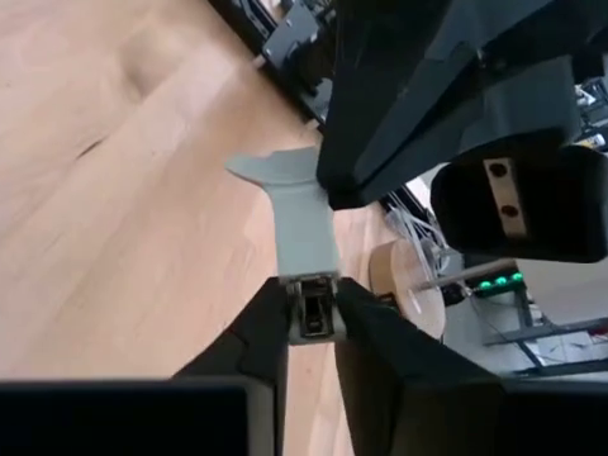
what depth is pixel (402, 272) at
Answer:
around 532 mm
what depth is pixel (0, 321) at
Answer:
around 211 mm
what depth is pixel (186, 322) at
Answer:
around 303 mm
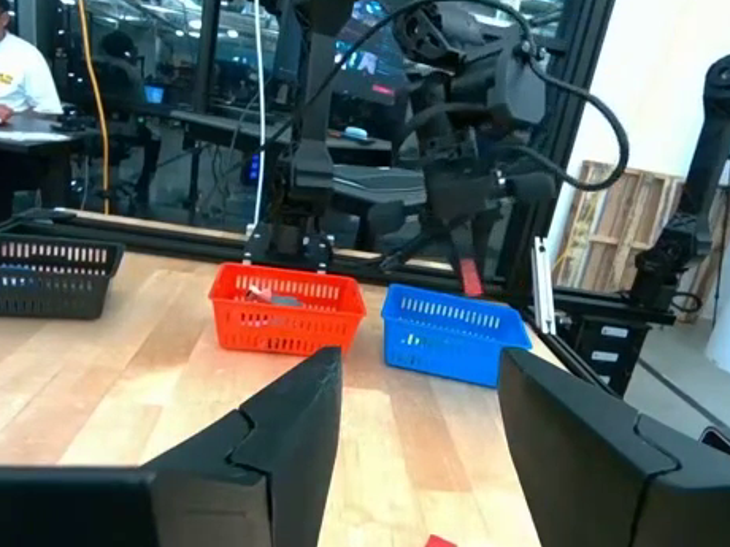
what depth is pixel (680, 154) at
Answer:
around 3010 mm
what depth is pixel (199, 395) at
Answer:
around 429 mm
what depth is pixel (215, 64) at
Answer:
around 1571 mm
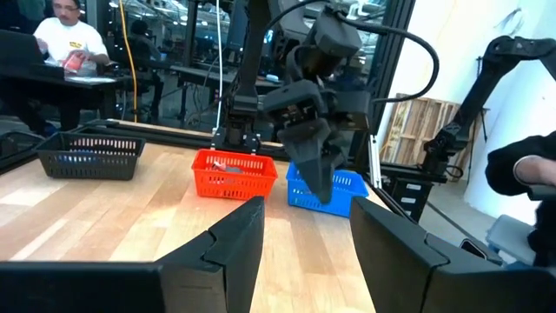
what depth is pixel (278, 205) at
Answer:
around 533 mm
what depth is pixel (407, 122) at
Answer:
around 3343 mm
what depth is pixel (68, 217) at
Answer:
around 385 mm
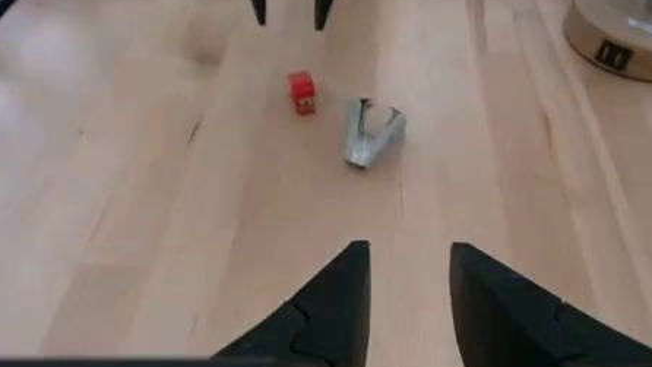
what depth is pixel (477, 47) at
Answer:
around 448 mm
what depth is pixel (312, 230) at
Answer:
around 324 mm
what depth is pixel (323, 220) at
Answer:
around 330 mm
